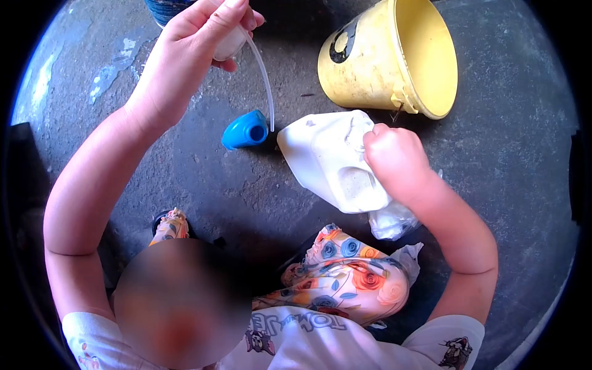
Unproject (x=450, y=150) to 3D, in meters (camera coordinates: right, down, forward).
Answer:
(0.547, -0.102, 0.498)

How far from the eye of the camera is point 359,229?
2.205ft

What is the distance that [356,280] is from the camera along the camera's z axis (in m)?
0.276

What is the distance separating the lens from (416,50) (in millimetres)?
356

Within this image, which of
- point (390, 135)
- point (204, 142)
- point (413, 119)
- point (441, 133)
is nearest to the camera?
point (390, 135)

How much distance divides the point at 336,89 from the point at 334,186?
0.267 metres

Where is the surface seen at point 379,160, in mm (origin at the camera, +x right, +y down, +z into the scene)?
(87, -19, 184)

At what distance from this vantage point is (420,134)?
60.4 centimetres

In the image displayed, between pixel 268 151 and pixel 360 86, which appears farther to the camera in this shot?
pixel 268 151

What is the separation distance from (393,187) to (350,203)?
15.3cm

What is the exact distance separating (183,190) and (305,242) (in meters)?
0.397

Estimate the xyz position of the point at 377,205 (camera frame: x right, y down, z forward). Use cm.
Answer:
(15.5, 5.0, 33.2)

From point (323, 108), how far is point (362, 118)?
26.3 centimetres

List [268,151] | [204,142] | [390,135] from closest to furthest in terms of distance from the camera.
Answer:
[390,135] → [204,142] → [268,151]

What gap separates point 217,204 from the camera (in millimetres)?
449

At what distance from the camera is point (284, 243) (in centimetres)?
55.9

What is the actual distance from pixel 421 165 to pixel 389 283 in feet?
0.650

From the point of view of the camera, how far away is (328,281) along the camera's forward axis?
1.020 feet

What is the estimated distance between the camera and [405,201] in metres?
0.179

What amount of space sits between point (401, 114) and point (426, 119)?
0.112 m

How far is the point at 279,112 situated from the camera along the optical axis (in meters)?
0.463

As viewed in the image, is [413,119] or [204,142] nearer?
[204,142]
